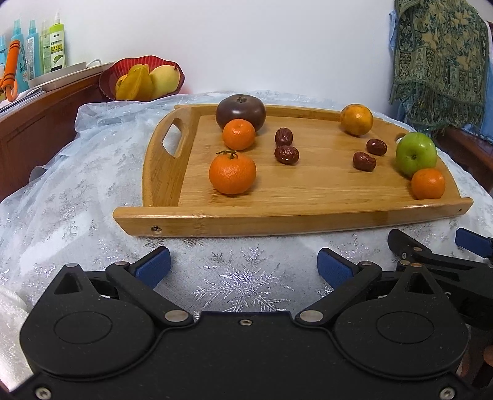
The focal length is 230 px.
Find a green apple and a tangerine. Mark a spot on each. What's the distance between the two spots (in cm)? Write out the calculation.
Green apple: at (416, 150), depth: about 20.7 cm
Tangerine: at (231, 171), depth: about 18.0 cm
Gap in the image plane: about 21.1 cm
Depth gap = 20.7 - 18.0 = 2.7 cm
Distance = sqrt(gap in the image plane^2 + depth gap^2) = sqrt(21.1^2 + 2.7^2) = 21.3 cm
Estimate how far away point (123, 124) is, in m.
0.35
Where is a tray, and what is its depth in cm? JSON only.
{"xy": [320, 193], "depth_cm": 20.2}
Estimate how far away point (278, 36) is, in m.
0.56
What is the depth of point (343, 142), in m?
0.30
